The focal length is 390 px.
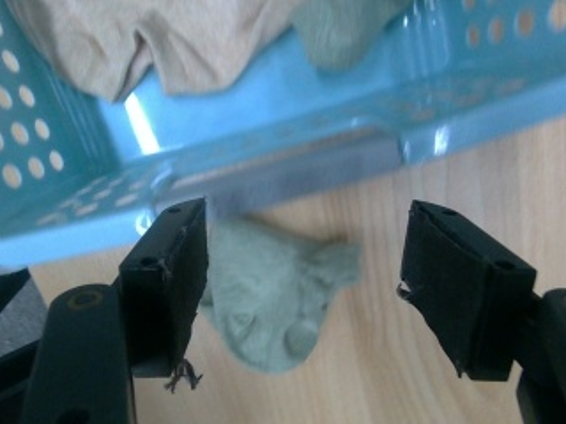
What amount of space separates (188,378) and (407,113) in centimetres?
19.6

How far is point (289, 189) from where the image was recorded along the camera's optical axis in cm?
12.2

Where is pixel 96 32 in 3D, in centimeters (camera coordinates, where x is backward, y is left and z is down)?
(-16.6, 8.3, -8.0)

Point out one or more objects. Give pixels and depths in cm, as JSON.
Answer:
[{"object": "balled grey-green sock", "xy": [275, 295], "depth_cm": 20.2}, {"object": "basket", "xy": [69, 186], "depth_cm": 17.3}]

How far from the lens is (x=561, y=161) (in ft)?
0.691

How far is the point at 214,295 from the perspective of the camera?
0.205 meters

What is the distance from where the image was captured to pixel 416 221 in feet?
0.318

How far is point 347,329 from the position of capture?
0.236 m

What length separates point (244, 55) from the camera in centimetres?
17.7

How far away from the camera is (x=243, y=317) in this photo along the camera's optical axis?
20.8 centimetres

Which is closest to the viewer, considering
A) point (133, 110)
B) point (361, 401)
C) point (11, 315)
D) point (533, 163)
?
point (133, 110)

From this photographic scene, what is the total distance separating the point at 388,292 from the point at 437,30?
0.465 feet

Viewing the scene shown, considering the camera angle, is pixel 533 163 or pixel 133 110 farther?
pixel 533 163

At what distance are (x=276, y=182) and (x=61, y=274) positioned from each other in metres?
0.161

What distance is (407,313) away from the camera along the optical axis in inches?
9.28

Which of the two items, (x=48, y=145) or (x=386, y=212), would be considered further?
(x=386, y=212)

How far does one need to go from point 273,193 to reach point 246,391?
0.176 metres

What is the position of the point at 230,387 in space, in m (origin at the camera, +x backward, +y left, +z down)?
(-0.245, 0.034, 0.113)
